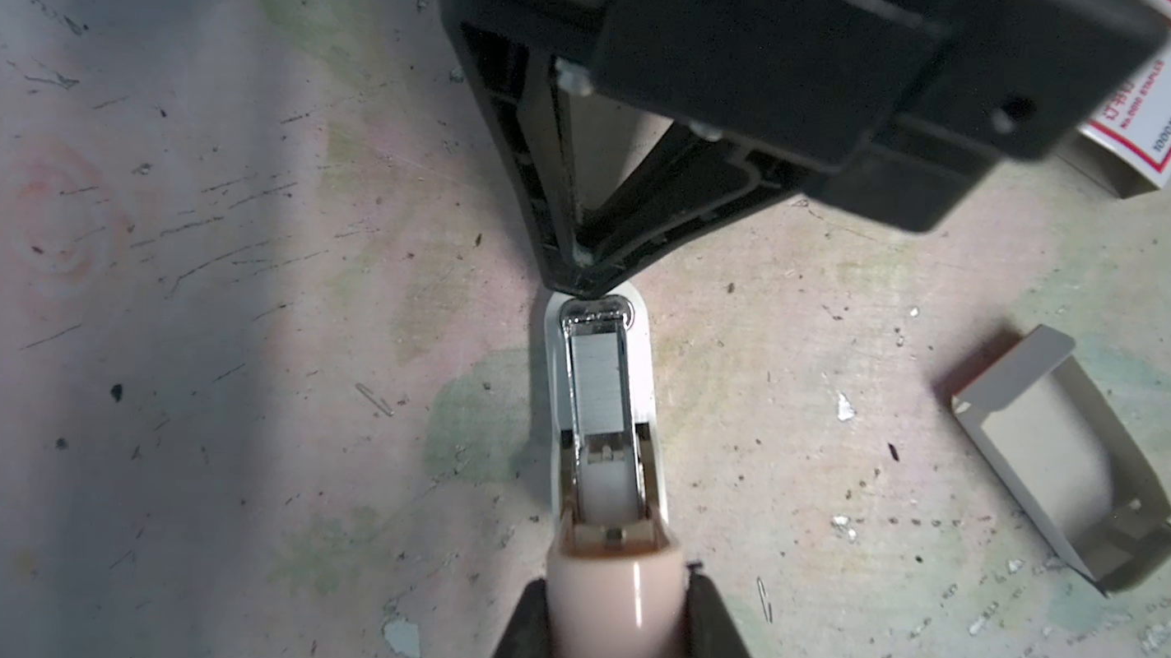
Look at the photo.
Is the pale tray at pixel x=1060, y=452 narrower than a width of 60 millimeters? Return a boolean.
True

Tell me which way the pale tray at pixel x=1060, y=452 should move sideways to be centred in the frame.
left

